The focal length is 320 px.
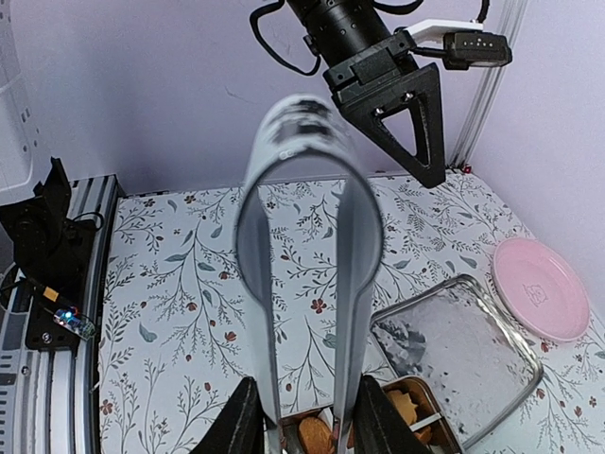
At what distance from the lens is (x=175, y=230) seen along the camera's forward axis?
41.4cm

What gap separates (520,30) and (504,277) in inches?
19.25

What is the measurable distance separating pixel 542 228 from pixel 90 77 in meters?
0.818

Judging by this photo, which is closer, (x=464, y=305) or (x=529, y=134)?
(x=464, y=305)

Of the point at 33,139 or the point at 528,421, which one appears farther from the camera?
the point at 528,421

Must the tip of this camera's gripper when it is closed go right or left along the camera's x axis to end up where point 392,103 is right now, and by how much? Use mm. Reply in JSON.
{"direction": "right", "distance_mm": 53}

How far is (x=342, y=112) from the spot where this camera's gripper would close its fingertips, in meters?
0.153

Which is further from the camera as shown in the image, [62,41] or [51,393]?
[62,41]

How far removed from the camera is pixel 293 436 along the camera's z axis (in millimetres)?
230

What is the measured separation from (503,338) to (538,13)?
1.927 feet

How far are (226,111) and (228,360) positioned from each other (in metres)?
0.368

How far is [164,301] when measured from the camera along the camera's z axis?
33.3 cm

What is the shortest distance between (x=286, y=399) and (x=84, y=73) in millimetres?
498

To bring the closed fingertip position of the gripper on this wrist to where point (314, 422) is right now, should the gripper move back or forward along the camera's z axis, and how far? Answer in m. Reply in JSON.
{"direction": "forward", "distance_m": 0.133}

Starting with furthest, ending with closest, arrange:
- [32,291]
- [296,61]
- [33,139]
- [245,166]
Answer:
[245,166], [296,61], [32,291], [33,139]

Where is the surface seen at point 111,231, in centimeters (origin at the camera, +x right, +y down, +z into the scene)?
(-27.2, 0.9, 40.0)

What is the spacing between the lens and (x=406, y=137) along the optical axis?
615 millimetres

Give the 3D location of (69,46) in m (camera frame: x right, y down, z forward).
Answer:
(-0.331, -0.252, 0.323)

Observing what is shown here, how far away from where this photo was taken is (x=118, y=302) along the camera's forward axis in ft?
1.051

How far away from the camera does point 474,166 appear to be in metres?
0.668

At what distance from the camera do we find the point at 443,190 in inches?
22.52

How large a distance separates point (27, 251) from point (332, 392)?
1.091 feet

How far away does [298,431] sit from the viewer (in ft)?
0.763

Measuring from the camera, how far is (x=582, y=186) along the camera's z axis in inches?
16.25

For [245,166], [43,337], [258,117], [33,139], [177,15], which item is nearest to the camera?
[33,139]

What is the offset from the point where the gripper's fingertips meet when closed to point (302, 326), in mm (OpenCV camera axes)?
(-2, 57, 243)

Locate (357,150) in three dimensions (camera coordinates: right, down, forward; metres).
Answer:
(0.105, -0.143, 0.609)
